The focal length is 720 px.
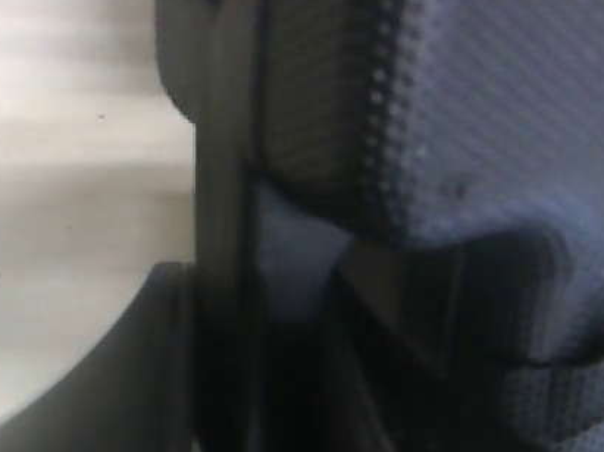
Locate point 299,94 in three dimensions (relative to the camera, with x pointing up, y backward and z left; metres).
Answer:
(0.014, -0.078, 0.000)

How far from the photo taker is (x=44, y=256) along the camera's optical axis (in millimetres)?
162

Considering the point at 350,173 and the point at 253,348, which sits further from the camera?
the point at 253,348

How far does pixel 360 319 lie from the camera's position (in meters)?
0.098

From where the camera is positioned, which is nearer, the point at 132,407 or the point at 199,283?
the point at 132,407

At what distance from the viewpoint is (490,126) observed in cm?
7.9

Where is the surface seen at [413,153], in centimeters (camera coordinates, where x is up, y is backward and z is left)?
(0.8, -7.6, -1.2)

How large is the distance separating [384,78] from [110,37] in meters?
0.096

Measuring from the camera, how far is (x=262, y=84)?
0.080m

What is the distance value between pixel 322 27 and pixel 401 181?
18mm

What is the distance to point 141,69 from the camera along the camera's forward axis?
0.512 ft

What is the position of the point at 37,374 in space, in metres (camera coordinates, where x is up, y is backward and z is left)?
(-0.035, -0.172, 0.062)

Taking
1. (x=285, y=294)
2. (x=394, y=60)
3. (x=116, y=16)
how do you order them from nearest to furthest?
(x=394, y=60) → (x=285, y=294) → (x=116, y=16)

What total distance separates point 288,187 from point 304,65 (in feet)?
0.050

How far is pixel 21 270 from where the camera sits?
0.161m

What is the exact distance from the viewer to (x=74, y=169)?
0.157 m

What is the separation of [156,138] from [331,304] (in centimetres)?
8.0

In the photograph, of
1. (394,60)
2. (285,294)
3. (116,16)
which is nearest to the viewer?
(394,60)

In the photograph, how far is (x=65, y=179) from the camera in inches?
6.19

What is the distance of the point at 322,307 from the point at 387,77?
3.7cm

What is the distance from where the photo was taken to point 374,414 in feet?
0.255

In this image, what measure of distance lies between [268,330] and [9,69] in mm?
87

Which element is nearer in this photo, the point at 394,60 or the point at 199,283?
the point at 394,60
